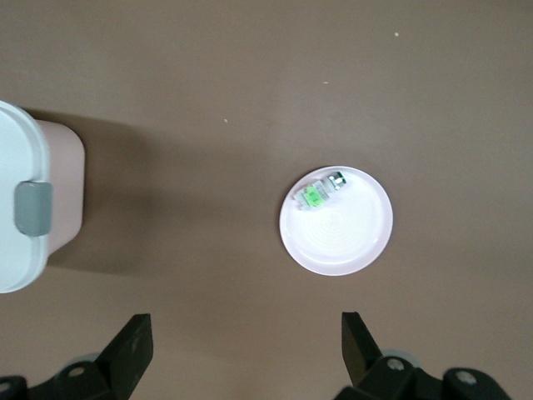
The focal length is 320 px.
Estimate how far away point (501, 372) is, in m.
0.598
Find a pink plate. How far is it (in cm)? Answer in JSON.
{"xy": [341, 237], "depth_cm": 54.7}
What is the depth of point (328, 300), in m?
0.570
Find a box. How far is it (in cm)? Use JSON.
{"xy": [21, 149], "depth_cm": 36.9}
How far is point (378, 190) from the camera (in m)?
0.524
